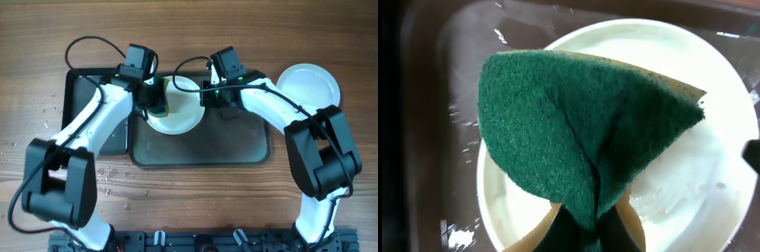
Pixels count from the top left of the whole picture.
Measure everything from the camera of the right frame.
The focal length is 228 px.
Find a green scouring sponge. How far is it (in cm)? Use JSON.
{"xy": [575, 126], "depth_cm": 7.4}
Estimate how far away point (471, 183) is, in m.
0.141
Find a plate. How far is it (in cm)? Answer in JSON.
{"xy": [701, 174], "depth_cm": 17.8}
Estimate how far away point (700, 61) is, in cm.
15.4
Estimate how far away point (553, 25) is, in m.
0.138
